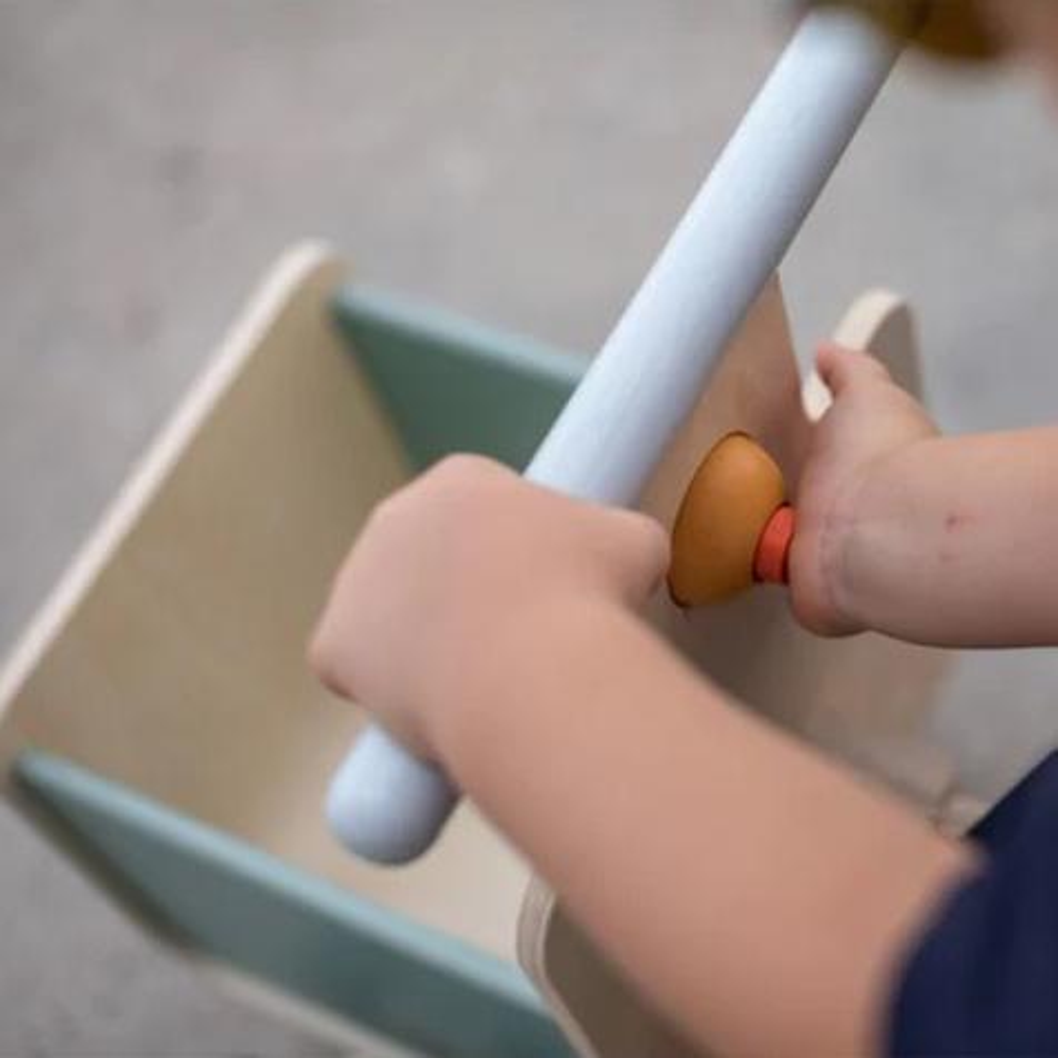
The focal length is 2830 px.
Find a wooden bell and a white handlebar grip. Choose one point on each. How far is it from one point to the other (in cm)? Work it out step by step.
Wooden bell: pixel (730, 525), depth ≈ 70.1 cm
White handlebar grip: pixel (663, 354), depth ≈ 64.6 cm
Offset in the image plane ≈ 4.4 cm
Depth offset = 70.1 − 64.6 = 5.5 cm
Distance = √(offset in the image plane² + depth offset²) = √(4.4² + 5.5²) = 7.0 cm
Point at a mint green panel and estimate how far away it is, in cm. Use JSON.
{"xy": [456, 378], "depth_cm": 97.2}
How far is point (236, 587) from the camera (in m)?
0.991
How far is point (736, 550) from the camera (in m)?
0.706
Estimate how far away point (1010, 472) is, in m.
0.683
